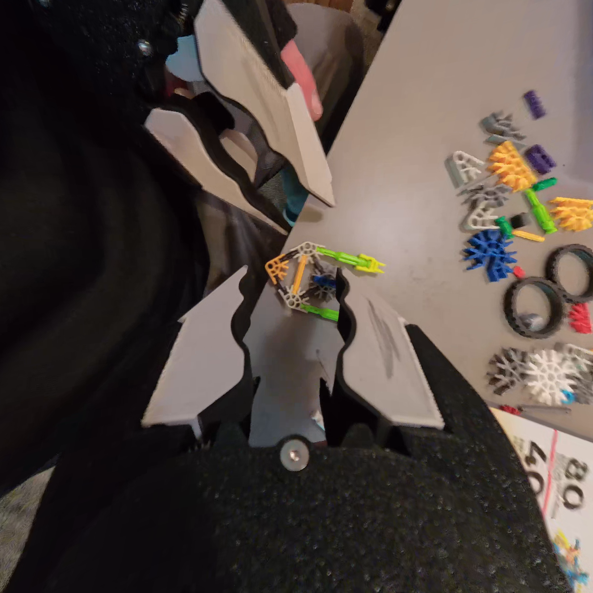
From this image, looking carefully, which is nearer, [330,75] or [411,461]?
[411,461]

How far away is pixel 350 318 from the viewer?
3.92 inches

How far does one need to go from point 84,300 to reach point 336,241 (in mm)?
150

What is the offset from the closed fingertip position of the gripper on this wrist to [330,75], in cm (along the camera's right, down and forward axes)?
(4.5, -28.2, 18.2)

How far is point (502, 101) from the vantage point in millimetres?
194

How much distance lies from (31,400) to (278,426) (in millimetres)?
132

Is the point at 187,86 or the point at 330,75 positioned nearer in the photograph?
the point at 187,86

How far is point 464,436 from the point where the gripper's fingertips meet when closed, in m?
0.11

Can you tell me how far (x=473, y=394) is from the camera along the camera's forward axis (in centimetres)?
6.8

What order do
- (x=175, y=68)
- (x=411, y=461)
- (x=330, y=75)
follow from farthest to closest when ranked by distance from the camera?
1. (x=330, y=75)
2. (x=175, y=68)
3. (x=411, y=461)

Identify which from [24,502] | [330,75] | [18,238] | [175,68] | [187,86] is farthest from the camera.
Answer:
[24,502]

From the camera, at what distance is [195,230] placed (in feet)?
0.74

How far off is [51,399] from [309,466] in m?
0.16

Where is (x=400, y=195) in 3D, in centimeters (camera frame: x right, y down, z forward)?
(7.4, -7.3, 17.8)

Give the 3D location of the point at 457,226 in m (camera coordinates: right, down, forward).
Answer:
(0.117, -0.051, 0.181)

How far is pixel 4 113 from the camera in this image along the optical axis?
0.11 m

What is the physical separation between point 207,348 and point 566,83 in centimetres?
33.8

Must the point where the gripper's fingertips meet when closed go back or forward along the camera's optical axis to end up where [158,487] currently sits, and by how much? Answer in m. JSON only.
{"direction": "back", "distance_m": 0.106}

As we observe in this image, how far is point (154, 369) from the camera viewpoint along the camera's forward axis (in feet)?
0.24

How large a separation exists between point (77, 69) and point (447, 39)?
250 millimetres

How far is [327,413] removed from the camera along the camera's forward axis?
0.15 meters

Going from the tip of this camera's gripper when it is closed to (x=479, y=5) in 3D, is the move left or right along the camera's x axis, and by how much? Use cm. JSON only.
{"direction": "right", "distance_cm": 14.5}

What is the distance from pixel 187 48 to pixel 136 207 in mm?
89

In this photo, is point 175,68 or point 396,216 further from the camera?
point 396,216

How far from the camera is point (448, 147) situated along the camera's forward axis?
0.18 metres

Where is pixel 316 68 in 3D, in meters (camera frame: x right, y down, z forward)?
(0.026, -0.298, 0.324)

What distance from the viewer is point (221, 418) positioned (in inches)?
2.59
